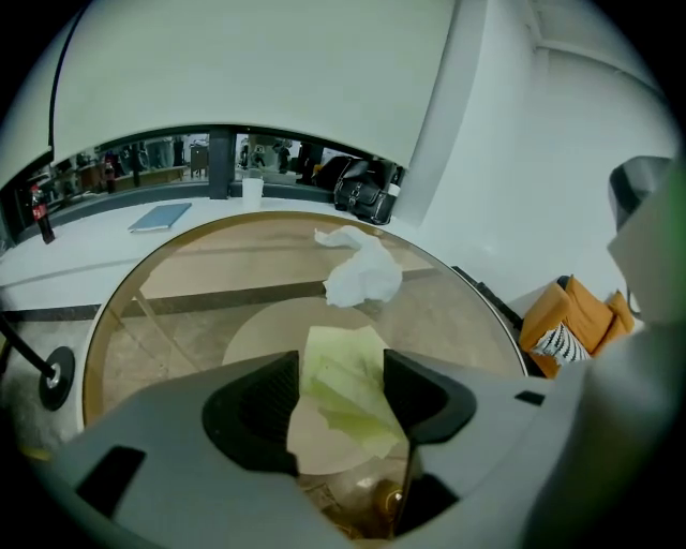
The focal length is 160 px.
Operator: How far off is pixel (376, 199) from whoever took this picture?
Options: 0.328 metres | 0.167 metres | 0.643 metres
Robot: 0.643 metres
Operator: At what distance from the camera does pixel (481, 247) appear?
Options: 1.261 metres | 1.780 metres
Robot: 1.261 metres
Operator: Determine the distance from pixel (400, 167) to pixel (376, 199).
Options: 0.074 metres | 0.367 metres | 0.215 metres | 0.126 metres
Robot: 0.215 metres
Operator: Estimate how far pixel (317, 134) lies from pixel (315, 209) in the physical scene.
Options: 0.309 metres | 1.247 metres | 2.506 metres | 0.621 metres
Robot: 0.309 metres
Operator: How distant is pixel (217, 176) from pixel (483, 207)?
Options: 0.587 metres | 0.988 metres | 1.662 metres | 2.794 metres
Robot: 1.662 metres
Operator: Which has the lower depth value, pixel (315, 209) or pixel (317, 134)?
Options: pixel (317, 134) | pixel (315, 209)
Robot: pixel (317, 134)
